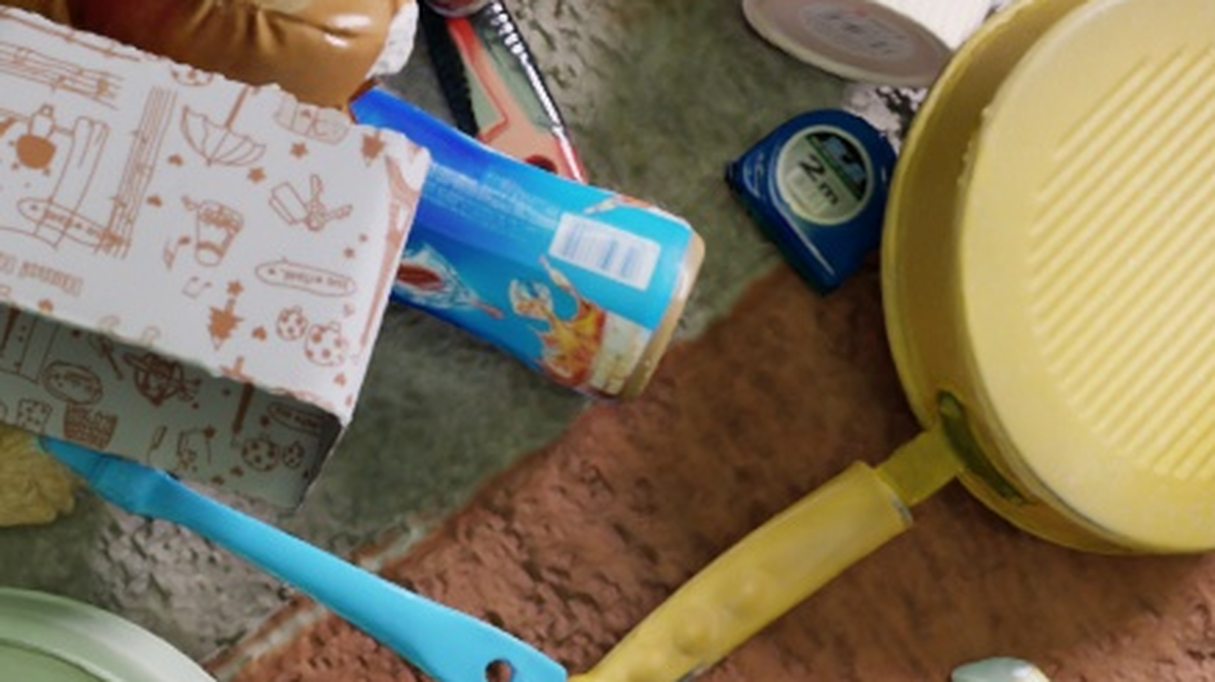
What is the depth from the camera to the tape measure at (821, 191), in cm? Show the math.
Edge pixels: (774, 128), (876, 252)
Actual span across the view ≈ 5.5 cm
Span in the image = √((876 - 774)² + (252 - 128)²) = 161 px
Focal length ≈ 2550 px
Distance from the camera = focal length · actual span / span in the image = 2550 · 5.5 / 161 = 87.1 cm
